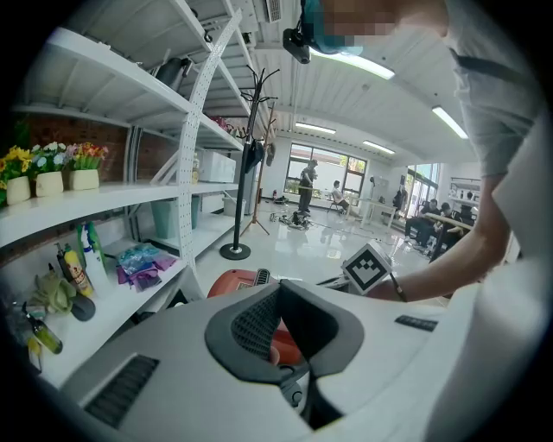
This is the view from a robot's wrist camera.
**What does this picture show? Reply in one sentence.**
A wide-angle view of a bright room with white metal shelves on the left, a dark coat stand, a person leaning in on the right and several other people in the background.

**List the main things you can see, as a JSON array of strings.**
["white metal shelves", "potted flowers", "succulent plant", "bottles", "purple and blue packets", "coat stand", "black and white marker", "people", "windows", "ceiling lights"]

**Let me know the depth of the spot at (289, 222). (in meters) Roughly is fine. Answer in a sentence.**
In this image, the depth of the spot at (289, 222) is roughly 2.3 meters.

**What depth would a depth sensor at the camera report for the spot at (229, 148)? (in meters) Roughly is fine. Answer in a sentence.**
The camera is separated from the spot at (229, 148) by 1.4 meters.

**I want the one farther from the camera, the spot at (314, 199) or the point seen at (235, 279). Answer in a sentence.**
Depth comparison of the spot at (314, 199) and the point seen at (235, 279): the farther is the spot at (314, 199).

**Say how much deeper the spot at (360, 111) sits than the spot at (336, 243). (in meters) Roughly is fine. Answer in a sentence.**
Relative to the camera, the spot at (360, 111) is deeper than the spot at (336, 243) by 0.4 meters.

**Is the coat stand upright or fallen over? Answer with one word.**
Upright

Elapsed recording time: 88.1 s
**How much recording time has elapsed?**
The elapsed recording time is 88.1 seconds.

